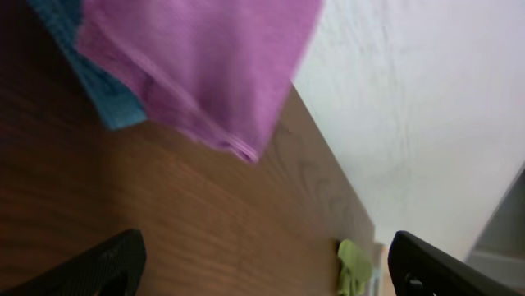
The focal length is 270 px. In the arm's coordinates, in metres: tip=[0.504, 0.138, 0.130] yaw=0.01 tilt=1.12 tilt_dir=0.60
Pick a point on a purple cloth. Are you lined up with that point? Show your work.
Purple cloth: pixel (203, 54)
Spot straight below the gripper: (70, 208)
Offset right in the picture ≈ 0.012 m
Offset up in the picture ≈ 0.083 m
Picture right, in the arm's axes = (cos(yaw), sin(yaw)) = (cos(0.01), sin(0.01)) = (1.000, 0.010)
Picture up, in the arm's axes = (-sin(yaw), cos(yaw)) = (-0.010, 1.000)
Move = offset right * picture right + offset up * picture up = 0.012 * (1.000, 0.010) + 0.083 * (-0.010, 1.000) = (0.011, 0.083) m
Target = tip + move = (0.504, 0.138) + (0.011, 0.083) = (0.515, 0.221) m
Length of the move = sqrt(0.011^2 + 0.083^2) = 0.084 m
Lined up (within 0.02 m)? 0.084 >= 0.02, so no
